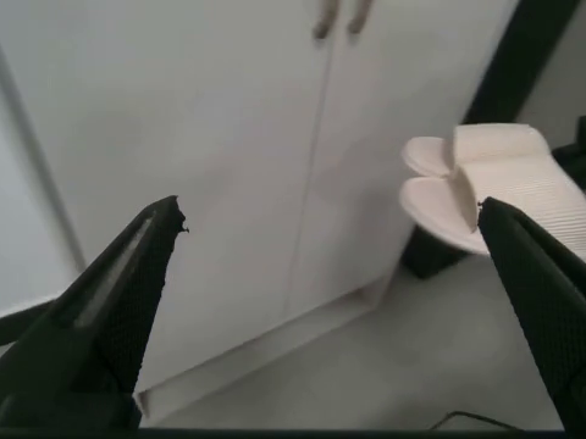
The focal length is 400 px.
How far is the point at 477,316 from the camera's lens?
3.132 ft

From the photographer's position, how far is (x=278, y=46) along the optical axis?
360 mm

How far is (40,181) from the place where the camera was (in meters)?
0.302

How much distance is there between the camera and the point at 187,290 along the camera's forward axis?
0.487 m

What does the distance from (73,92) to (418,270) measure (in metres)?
0.902

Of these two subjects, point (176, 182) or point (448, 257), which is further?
point (448, 257)

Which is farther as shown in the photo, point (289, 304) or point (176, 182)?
point (289, 304)

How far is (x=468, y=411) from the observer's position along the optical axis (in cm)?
78.8

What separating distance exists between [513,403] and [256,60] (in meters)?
0.863

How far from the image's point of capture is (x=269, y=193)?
46.8 centimetres

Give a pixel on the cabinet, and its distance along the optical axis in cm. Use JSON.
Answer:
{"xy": [242, 182], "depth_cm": 43.2}

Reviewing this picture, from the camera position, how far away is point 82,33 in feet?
0.862

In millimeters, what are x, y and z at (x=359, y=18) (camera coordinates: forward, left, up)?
(395, -66, 202)

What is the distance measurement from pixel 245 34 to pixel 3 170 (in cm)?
21.3

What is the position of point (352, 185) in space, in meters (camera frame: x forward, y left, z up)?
(0.565, -0.084, 0.048)

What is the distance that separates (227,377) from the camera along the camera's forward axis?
0.744 m

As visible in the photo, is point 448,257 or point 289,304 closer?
point 289,304

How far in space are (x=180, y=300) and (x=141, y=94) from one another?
26.8 centimetres

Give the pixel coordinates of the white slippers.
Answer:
[497, 182]
